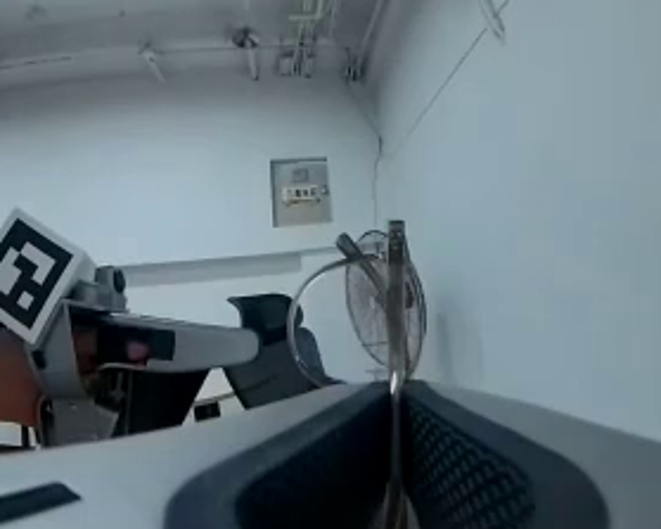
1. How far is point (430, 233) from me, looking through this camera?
Looks like 204.7 cm.
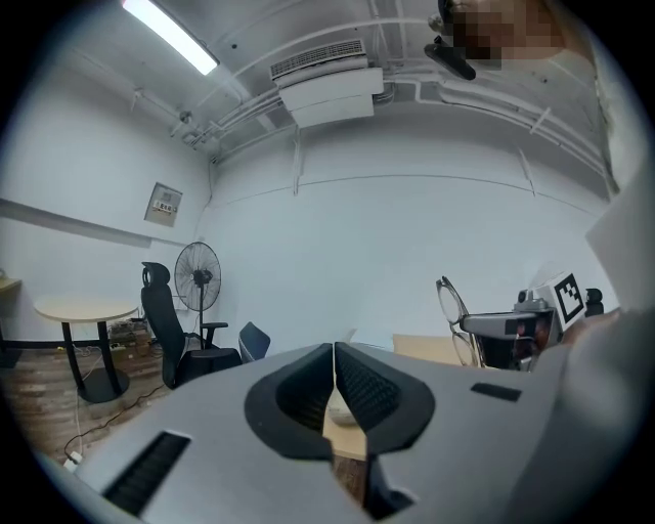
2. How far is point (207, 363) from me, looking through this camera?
Looks like 59.9 cm.
